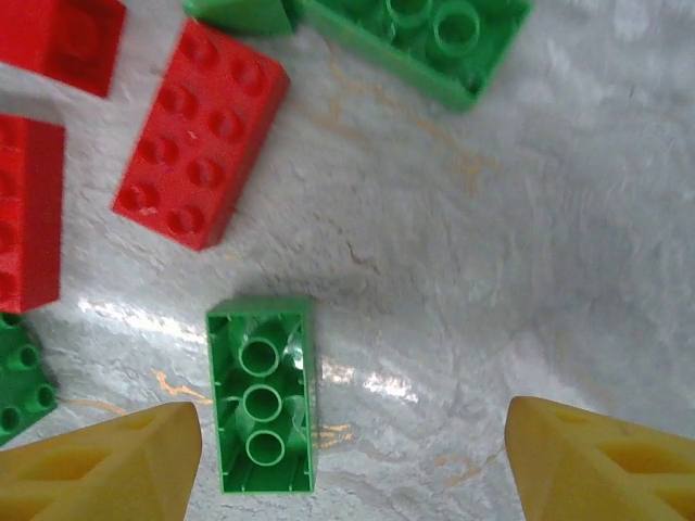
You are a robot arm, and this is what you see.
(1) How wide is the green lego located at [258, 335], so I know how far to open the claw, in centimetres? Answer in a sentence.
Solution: It's about 3.3 cm across.
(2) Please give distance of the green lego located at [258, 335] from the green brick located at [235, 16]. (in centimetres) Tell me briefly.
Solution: Looks like 9.8 cm.
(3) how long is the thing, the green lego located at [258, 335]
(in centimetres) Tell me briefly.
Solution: 6.5 cm.
